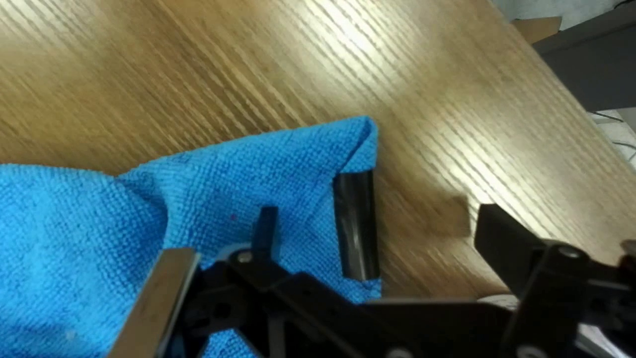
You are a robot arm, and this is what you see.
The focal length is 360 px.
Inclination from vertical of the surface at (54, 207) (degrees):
71 deg
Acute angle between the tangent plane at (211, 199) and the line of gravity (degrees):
59 deg
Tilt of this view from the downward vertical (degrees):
5 deg
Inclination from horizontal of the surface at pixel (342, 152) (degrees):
13 deg
